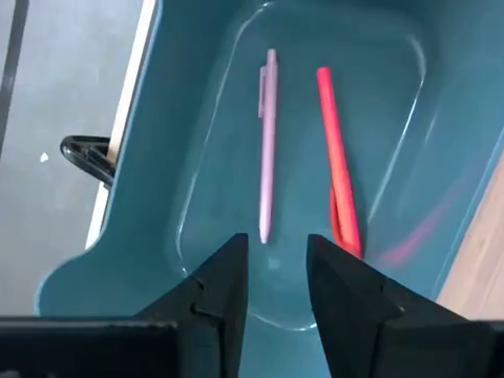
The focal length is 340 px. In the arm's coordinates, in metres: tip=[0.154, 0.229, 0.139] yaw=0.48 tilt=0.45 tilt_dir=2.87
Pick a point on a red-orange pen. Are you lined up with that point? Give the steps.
Red-orange pen: pixel (344, 218)
Where the gripper would land: (334, 208)
Gap right in the image ≈ 0.007 m
Gap up in the image ≈ -0.007 m
Image right, in the arm's axes = (cos(yaw), sin(yaw)) = (cos(0.48), sin(0.48)) = (0.887, 0.462)
Image up, in the arm's axes = (-sin(yaw), cos(yaw)) = (-0.462, 0.887)
Move = gap right × image right + gap up × image up = 0.007 × (0.887, 0.462) + (-0.007) × (-0.462, 0.887) = (0.009, -0.003) m
Target = tip + move = (0.154, 0.229) + (0.009, -0.003) = (0.163, 0.226) m
Length of the move = √(0.009² + (-0.003)²) = 0.009 m
Lined up (within 0.02 m)? 0.009 < 0.02, so yes
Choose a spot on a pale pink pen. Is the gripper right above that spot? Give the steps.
Pale pink pen: pixel (269, 69)
Where the gripper would land: (334, 208)
Gap right in the image ≈ -0.049 m
Gap up in the image ≈ 0.105 m
Image right, in the arm's axes = (cos(yaw), sin(yaw)) = (cos(0.48), sin(0.48)) = (0.887, 0.462)
Image up, in the arm's axes = (-sin(yaw), cos(yaw)) = (-0.462, 0.887)
Move = gap right × image right + gap up × image up = -0.049 × (0.887, 0.462) + 0.105 × (-0.462, 0.887) = (-0.092, 0.070) m
Target = tip + move = (0.154, 0.229) + (-0.092, 0.070) = (0.062, 0.299) m
Length of the move = √((-0.092)² + 0.070²) = 0.116 m
Lined up (within 0.02 m)? 0.116 ≥ 0.02, so no
